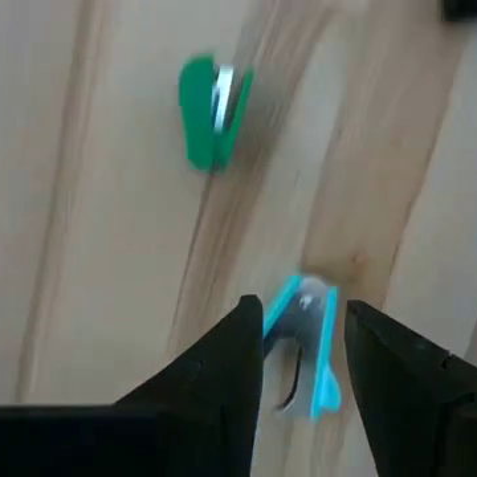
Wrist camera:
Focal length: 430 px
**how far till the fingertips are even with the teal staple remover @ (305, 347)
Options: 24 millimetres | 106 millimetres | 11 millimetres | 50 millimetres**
50 millimetres

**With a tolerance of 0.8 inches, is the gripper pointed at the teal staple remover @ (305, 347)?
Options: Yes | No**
No

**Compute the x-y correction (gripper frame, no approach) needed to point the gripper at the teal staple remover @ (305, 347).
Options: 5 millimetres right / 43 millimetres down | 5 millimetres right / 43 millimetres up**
5 millimetres right / 43 millimetres down

